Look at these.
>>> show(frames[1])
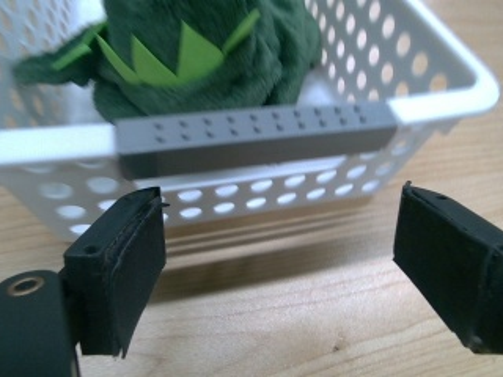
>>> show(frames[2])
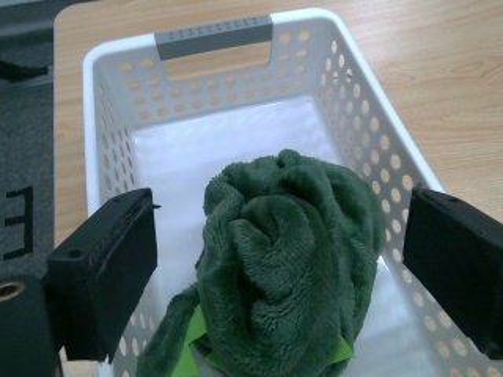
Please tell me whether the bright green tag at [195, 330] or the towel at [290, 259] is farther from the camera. The bright green tag.
